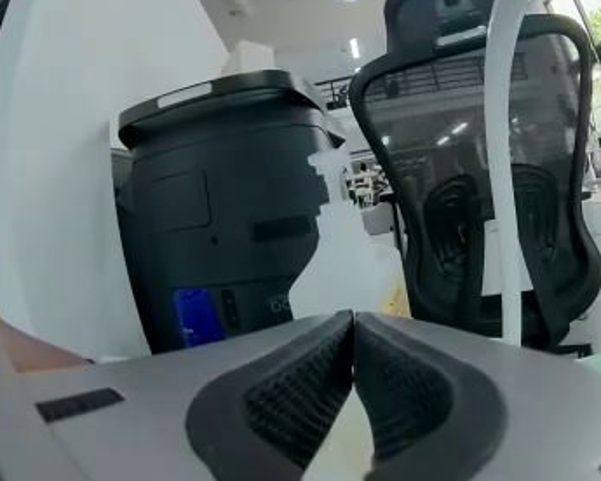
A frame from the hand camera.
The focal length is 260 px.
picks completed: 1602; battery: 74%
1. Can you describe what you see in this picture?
My closed gripper is in the foreground, with a white spray bottle just beyond it, and a large black machine and a mesh-backed office chair behind in a bright indoor space.
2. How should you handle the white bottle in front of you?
Grip it gently and keep it upright
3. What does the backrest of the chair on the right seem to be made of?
Black mesh in a plastic frame
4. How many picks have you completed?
1602 picks
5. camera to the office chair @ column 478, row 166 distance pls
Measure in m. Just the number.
0.45
